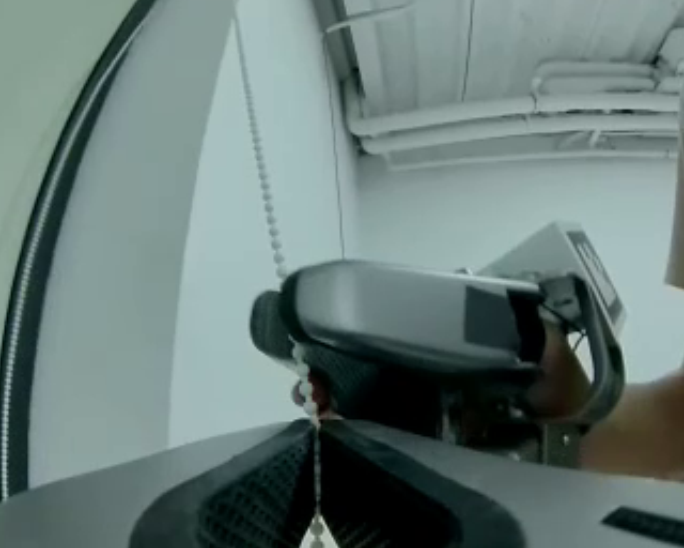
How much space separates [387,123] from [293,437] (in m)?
1.690

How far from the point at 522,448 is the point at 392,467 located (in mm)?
98

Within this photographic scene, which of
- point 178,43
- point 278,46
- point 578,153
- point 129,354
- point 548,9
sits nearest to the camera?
point 129,354

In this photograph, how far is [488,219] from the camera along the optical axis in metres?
1.772

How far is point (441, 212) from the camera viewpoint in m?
1.819

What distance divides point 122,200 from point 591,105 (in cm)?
204.9

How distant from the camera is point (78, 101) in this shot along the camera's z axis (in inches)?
14.11

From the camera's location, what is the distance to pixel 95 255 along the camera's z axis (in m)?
0.308

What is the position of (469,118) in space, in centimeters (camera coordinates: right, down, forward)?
(65.3, -77.8, 150.1)

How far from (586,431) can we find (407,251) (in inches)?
65.71

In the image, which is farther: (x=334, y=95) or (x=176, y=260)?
(x=334, y=95)

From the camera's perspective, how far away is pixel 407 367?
9.7cm

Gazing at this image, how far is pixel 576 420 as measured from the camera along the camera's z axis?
132 mm

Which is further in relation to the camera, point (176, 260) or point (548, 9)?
point (548, 9)

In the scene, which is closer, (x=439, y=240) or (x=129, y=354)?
(x=129, y=354)

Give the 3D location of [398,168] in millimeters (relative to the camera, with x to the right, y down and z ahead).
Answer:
(353, -647, 1923)

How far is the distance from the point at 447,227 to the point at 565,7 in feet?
4.367

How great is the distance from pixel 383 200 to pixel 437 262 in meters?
0.485

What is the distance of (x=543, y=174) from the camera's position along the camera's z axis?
1.797m

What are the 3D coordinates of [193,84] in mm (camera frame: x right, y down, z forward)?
(-189, -247, 356)

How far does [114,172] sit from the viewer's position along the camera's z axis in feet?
1.129

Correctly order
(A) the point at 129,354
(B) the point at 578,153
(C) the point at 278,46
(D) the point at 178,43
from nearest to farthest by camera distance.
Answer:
(A) the point at 129,354 < (D) the point at 178,43 < (C) the point at 278,46 < (B) the point at 578,153

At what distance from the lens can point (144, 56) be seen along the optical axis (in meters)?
0.425
